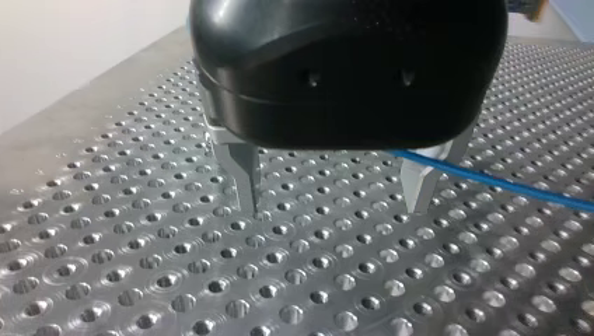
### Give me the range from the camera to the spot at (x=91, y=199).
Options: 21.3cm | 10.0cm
21.3cm

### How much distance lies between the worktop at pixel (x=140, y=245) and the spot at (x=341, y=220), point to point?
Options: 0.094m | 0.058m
0.094m

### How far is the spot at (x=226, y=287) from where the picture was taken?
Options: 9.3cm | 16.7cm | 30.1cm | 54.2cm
16.7cm

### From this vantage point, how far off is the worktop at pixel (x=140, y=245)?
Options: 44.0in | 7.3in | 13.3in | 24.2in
7.3in

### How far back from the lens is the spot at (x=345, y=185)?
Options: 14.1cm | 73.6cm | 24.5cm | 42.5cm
24.5cm

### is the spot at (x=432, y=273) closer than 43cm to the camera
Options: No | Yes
Yes

